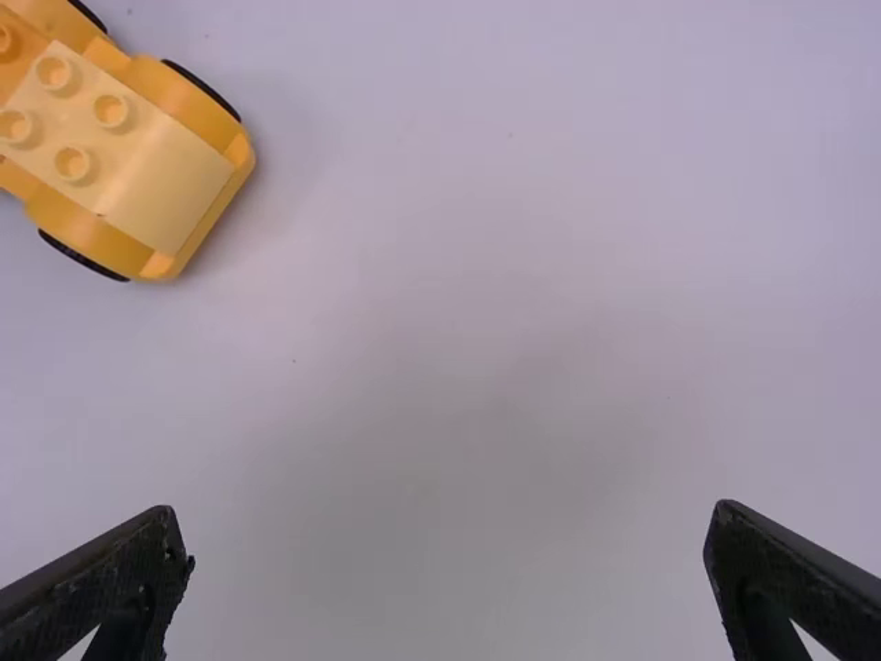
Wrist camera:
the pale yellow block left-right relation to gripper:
left
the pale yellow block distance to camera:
133 millimetres
